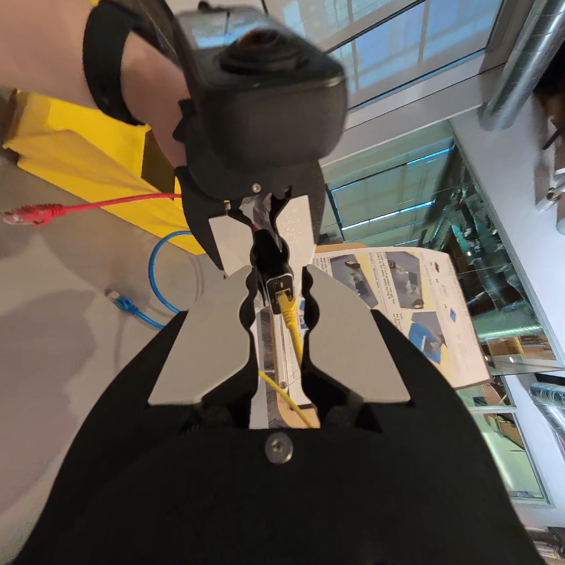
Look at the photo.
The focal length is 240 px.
Quick one: depth of the yellow box at 76,153 (meters)?
Answer: about 0.225 m
Quick one: depth of the spot at pixel 364,390 (meters)?
Answer: about 0.066 m
Quick one: depth of the switch at 275,275 (meters)?
Answer: about 0.177 m
Quick one: depth of the yellow plug at 285,302 (meters)?
Answer: about 0.182 m
Quick one: depth of the spot at pixel 388,194 (meters)?
Answer: about 4.763 m
Quick one: depth of the spot at pixel 440,300 (meters)?
Answer: about 0.490 m
Judge whether the spot at pixel 539,216 lies more than 0.9 m away from the camera. Answer yes or no.
Answer: yes
